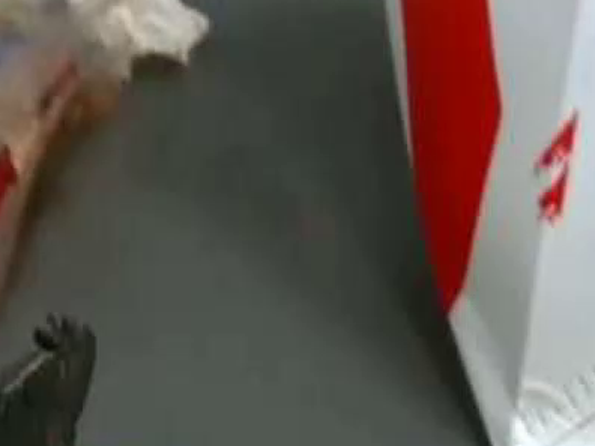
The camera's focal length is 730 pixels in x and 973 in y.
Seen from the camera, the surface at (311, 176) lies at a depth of 380 mm.
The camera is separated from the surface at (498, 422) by 231 mm.
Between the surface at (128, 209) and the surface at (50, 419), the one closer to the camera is the surface at (50, 419).
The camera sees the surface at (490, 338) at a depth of 231 mm.
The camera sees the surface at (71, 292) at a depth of 307 mm.
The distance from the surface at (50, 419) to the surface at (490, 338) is 154 mm.
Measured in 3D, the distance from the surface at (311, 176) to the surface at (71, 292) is 130 mm.
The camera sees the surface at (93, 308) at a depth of 300 mm.
